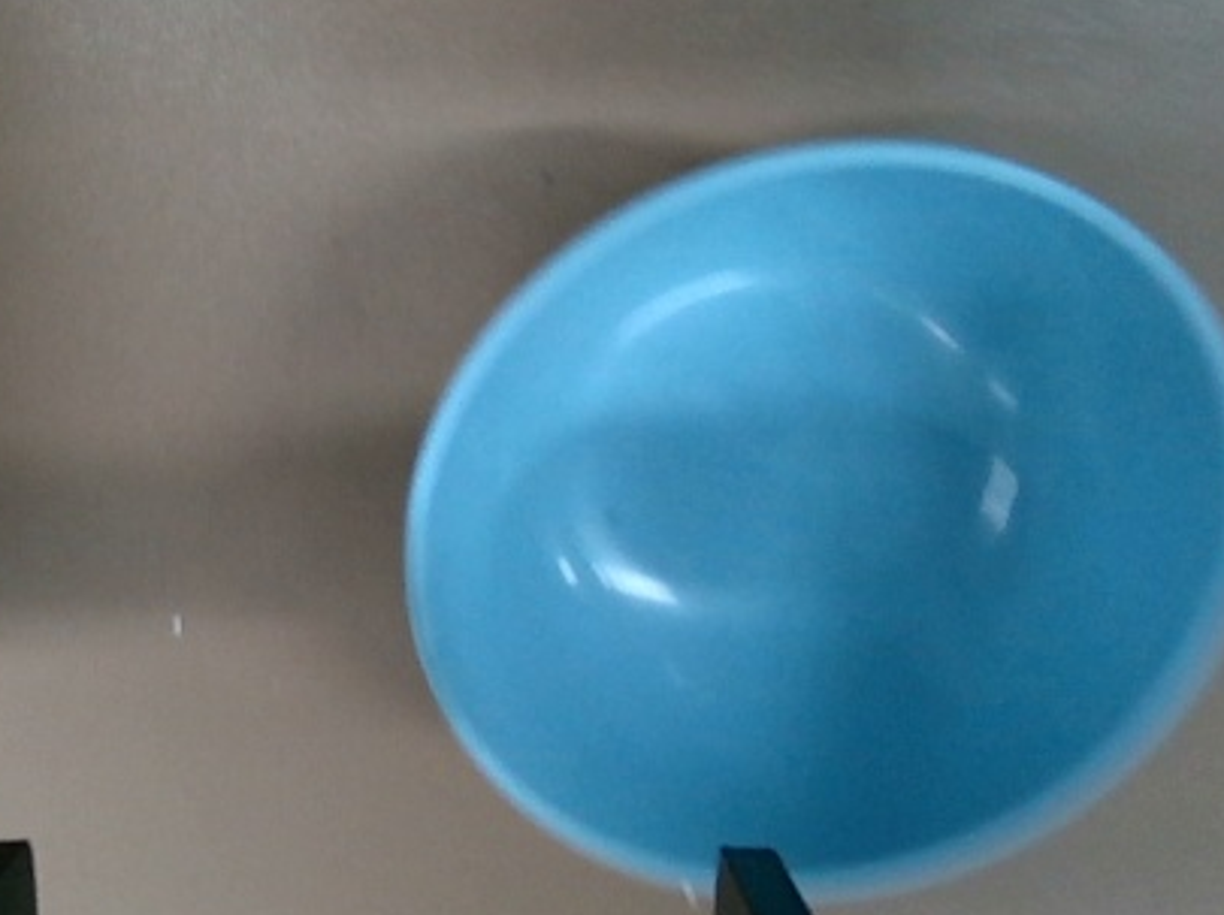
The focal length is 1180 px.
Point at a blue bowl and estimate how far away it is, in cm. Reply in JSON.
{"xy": [838, 493], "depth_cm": 23.3}
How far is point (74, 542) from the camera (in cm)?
24.9
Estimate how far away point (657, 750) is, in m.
0.229
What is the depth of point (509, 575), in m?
0.223
